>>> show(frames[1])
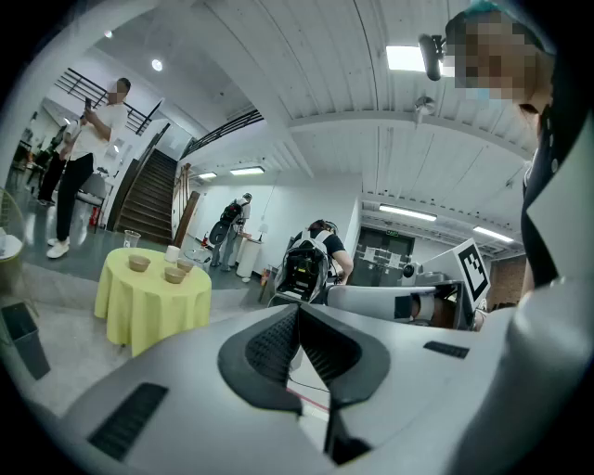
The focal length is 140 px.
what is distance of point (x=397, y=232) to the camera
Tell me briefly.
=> It's about 3.71 m away.
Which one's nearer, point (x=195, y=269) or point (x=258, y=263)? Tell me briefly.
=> Point (x=195, y=269), I think.
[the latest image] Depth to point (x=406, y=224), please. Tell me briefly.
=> 3.49 m.
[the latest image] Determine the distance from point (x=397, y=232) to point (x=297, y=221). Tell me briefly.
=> That's roughly 3.23 m.
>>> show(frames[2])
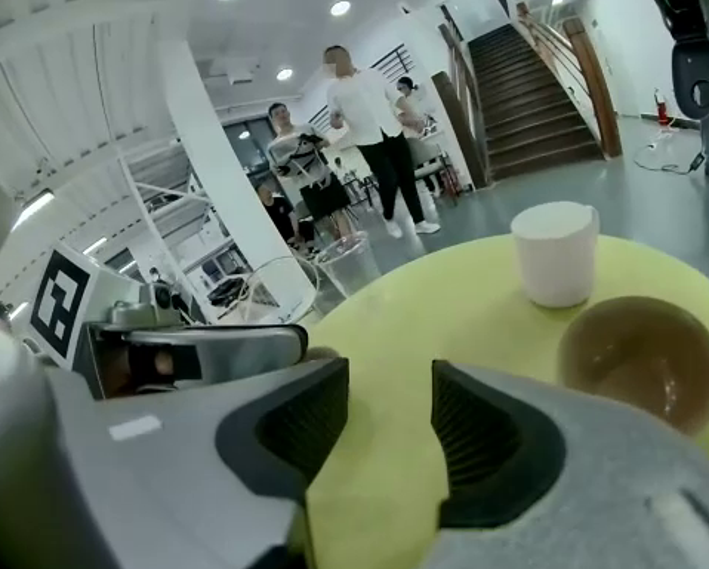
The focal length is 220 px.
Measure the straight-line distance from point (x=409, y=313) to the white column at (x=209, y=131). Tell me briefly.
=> It's about 1.73 m.
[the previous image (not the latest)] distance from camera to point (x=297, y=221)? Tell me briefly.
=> Roughly 2.68 m.
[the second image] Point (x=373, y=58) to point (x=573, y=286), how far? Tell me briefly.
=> Estimated: 7.46 m.
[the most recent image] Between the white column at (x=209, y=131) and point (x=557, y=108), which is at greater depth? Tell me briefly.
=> It would be point (x=557, y=108).
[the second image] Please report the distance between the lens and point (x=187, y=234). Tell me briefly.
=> Close to 2.49 m.
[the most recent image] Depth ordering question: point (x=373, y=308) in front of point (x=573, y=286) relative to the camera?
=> no
